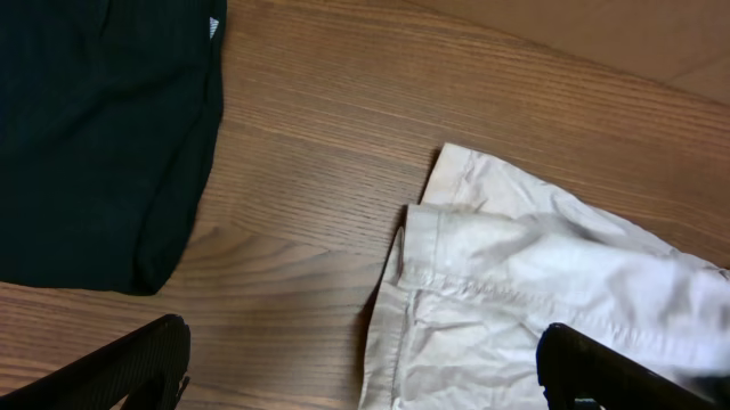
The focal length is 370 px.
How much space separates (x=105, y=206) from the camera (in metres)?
0.25

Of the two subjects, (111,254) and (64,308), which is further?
(64,308)

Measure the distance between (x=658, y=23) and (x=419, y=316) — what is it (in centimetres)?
33.6

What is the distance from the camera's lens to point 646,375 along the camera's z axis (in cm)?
6.6

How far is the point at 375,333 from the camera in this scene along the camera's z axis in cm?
30.1

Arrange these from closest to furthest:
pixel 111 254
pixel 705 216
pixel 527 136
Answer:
1. pixel 111 254
2. pixel 527 136
3. pixel 705 216

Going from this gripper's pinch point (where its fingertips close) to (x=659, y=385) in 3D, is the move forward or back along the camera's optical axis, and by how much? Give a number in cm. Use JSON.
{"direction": "back", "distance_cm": 3.3}

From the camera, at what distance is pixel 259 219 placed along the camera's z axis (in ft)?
1.03

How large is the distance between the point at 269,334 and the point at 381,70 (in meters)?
0.26

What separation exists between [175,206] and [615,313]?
0.37 meters

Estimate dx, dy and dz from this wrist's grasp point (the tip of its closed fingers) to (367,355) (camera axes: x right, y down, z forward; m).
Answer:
(0.002, 0.084, 0.196)

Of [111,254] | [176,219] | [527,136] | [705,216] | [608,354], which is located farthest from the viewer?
[705,216]

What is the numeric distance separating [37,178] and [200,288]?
13.3 centimetres

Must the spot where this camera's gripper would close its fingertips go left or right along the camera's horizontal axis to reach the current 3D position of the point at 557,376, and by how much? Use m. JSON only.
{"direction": "right", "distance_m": 0.046}

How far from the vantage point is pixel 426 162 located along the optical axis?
0.35m

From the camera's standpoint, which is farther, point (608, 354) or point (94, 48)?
point (94, 48)

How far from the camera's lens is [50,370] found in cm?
27.0

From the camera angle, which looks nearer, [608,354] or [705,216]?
[608,354]

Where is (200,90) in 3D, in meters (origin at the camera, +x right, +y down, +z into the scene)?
(-0.130, -0.091, 0.288)

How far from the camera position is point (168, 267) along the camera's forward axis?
0.28 meters

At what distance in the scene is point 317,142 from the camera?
1.087 ft

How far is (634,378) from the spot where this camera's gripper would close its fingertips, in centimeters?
5.7

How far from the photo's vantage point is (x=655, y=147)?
0.40 metres

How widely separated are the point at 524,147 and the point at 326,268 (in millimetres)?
228

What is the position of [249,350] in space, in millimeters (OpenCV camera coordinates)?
(-95, 116, 297)

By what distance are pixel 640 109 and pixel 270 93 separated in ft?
1.29

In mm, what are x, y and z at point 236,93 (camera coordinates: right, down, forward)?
(-114, -99, 324)
